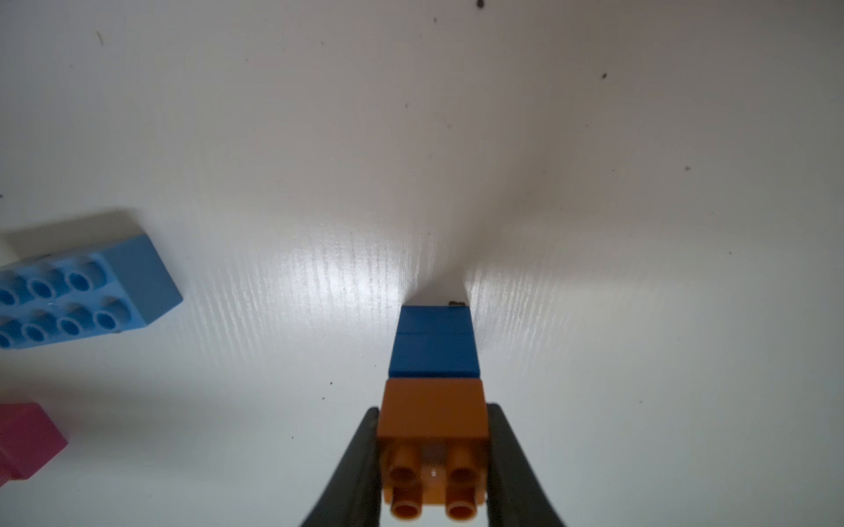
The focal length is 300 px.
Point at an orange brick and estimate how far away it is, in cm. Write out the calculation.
Position in the image: (432, 421)
Opposite edges: (379, 448), (488, 449)
Span in pixels = √((488 − 379)² + (449 − 448)²) = 109 px
Physical span ≈ 2.8 cm
Distance = focal length × physical span ÷ span in pixels = 300 × 2.8 ÷ 109 = 7.7 cm
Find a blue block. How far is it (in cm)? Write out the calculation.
Position in the image: (98, 290)
Opposite edges: (75, 250), (93, 336)
Span in pixels = √((93 − 75)² + (336 − 250)²) = 88 px
Physical span ≈ 3.3 cm
Distance = focal length × physical span ÷ span in pixels = 300 × 3.3 ÷ 88 = 11.2 cm
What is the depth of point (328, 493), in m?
0.063
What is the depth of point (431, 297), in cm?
13.4
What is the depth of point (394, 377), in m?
0.096
